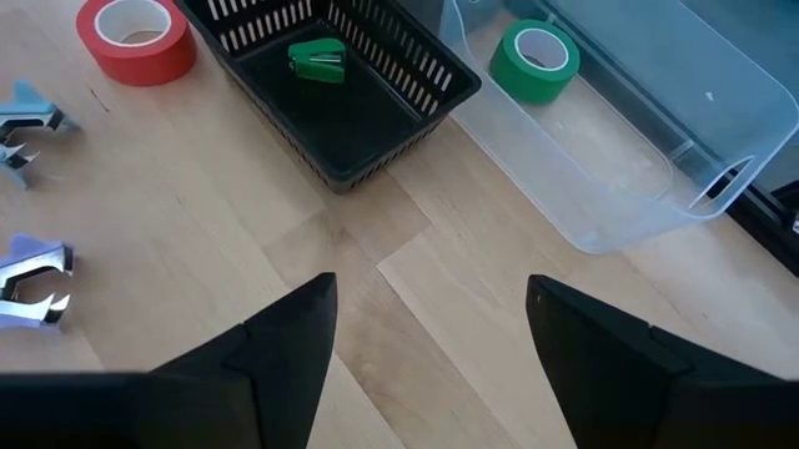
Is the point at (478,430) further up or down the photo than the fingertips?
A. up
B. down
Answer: B
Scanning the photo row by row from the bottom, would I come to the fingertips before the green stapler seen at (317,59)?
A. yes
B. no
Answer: A
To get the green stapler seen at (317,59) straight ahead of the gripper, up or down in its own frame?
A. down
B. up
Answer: B
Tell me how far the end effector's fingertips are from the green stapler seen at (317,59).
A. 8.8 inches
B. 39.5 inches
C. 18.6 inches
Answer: A
